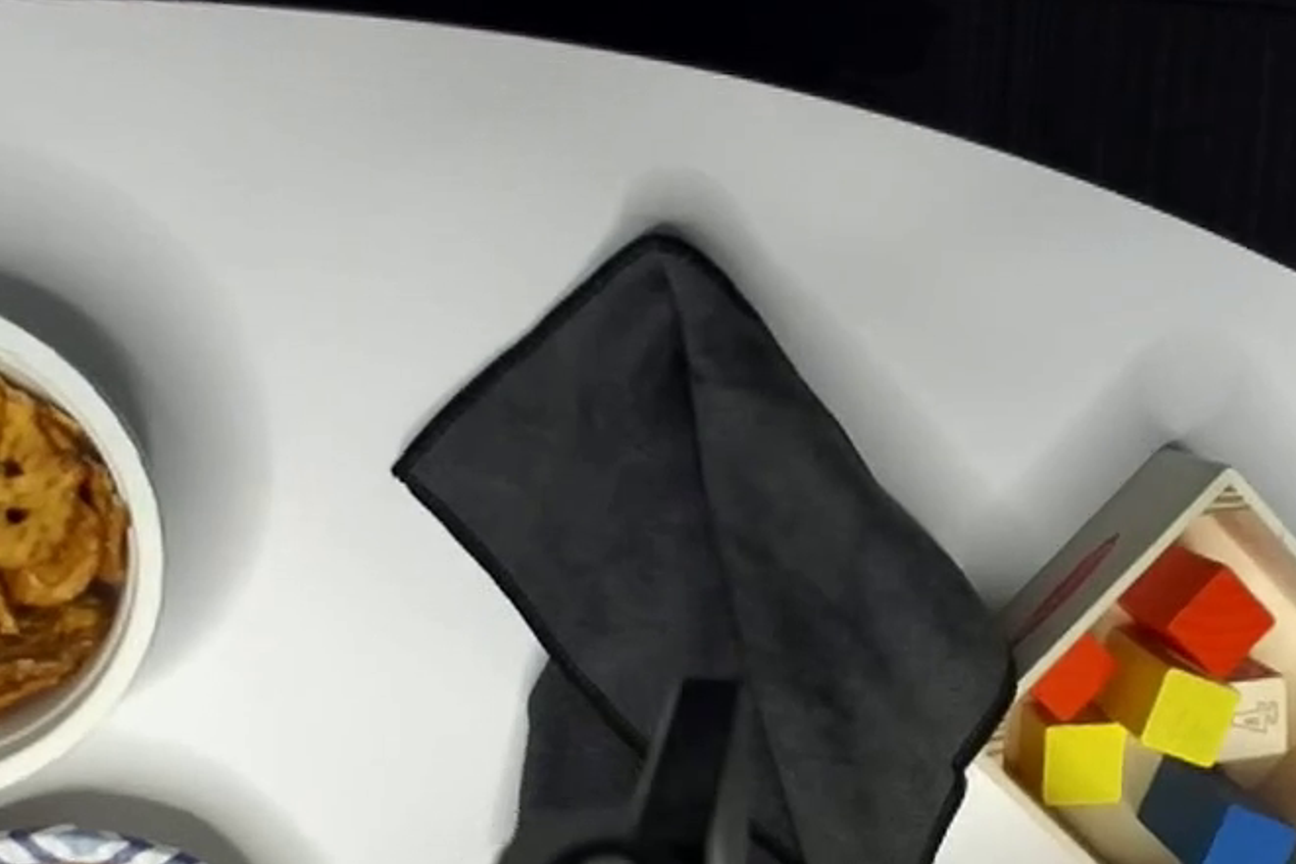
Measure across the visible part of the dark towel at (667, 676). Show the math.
Real size: about 17.0 cm
Endpoints: (522, 791), (891, 500)
Apparent size = sqrt((891 - 522)^2 + (791 - 500)^2) = 470 px
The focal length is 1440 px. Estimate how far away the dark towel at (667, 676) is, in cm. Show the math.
Distance = focal length * real size / apparent size = 1440 * 17.0 / 470 = 52.1 cm
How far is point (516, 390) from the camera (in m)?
0.493
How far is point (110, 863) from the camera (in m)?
0.464
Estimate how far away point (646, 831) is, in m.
0.124
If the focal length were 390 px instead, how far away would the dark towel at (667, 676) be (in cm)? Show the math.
Distance = focal length * real size / apparent size = 390 * 17.0 / 470 = 14.1 cm
